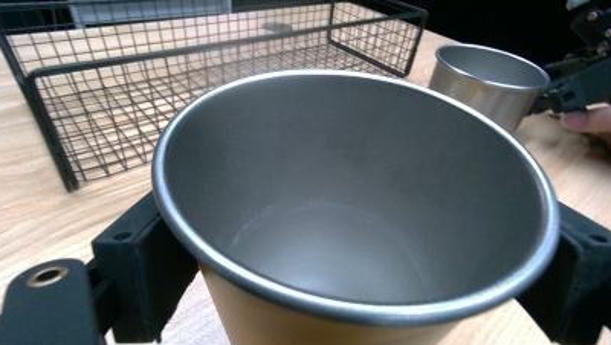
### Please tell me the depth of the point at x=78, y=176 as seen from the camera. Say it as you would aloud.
Twenty-three centimetres

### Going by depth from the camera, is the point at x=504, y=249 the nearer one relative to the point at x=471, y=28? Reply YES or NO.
YES

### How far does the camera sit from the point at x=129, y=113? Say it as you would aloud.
Twenty-nine centimetres

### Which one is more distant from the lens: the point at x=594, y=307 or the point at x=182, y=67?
The point at x=182, y=67

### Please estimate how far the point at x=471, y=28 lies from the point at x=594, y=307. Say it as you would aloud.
One hundred thirty-one centimetres

